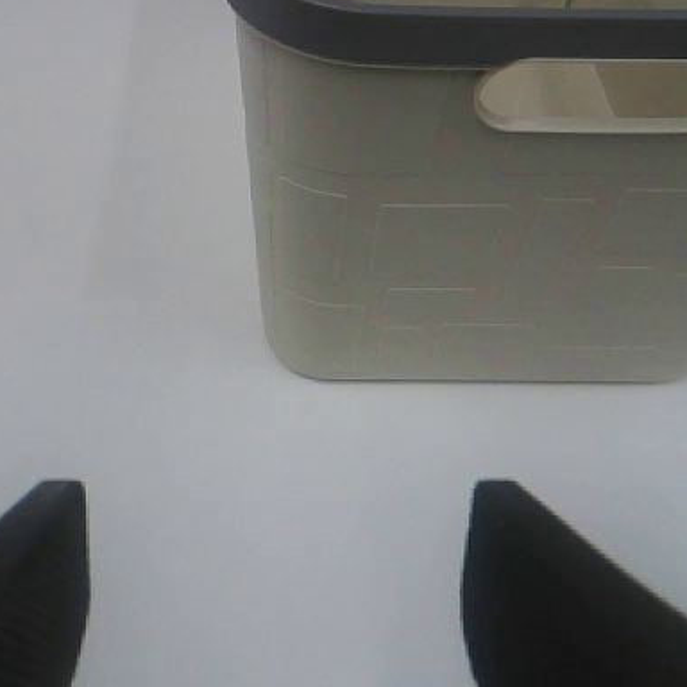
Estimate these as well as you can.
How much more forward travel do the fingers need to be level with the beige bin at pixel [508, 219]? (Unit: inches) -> 6.7 in
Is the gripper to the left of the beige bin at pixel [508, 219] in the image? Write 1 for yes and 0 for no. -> 1
